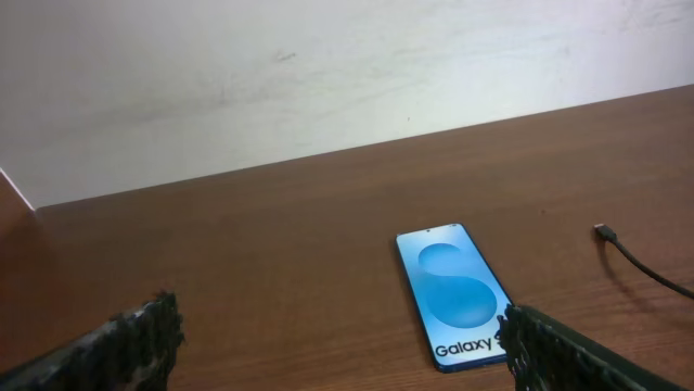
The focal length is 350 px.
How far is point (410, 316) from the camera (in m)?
0.30
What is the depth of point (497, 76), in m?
0.58
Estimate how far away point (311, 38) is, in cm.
52.9
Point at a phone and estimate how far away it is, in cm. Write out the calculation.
Pixel: (461, 298)
Endpoints: (419, 308), (498, 282)
Size in the image = sqrt((498 - 419)**2 + (308 - 282)**2) = 83 px
Actual size ~ 7.3 cm
Depth = focal length * actual size / size in the image = 350 * 7.3 / 83 = 30.8 cm
